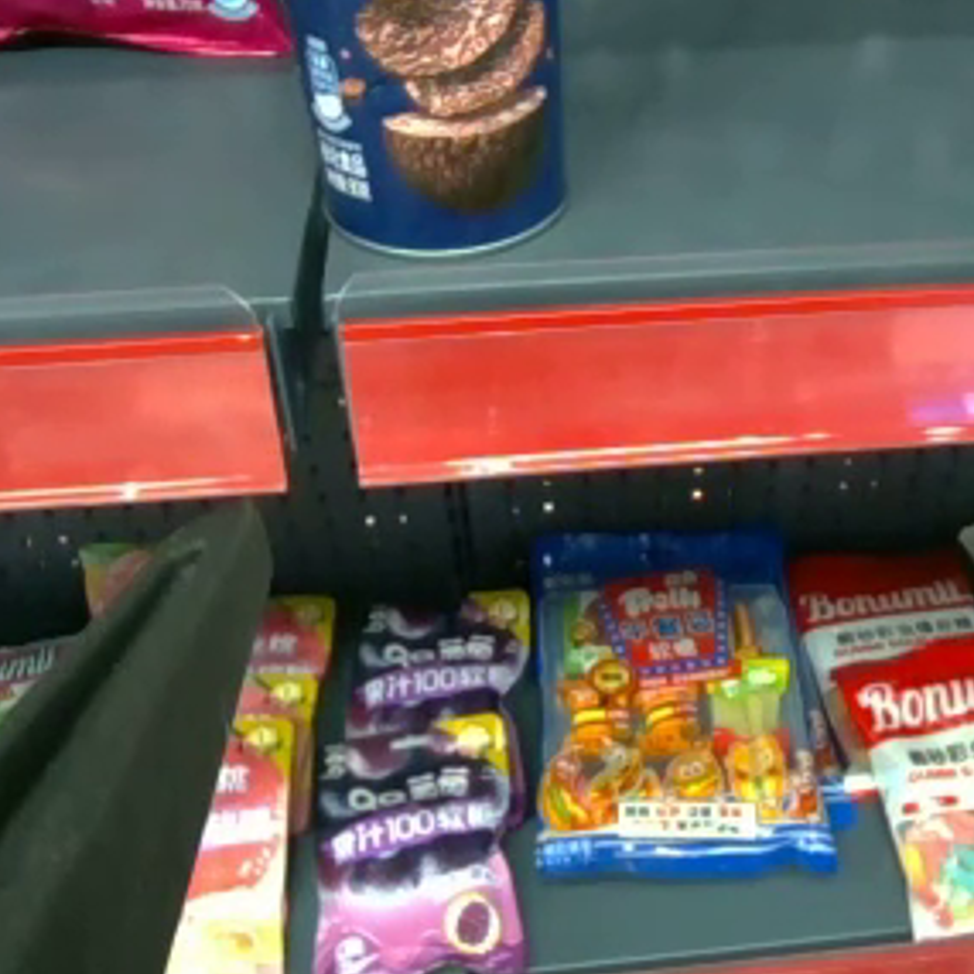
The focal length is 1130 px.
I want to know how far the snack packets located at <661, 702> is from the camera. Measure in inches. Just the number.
25.9

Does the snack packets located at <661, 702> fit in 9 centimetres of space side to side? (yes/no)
No

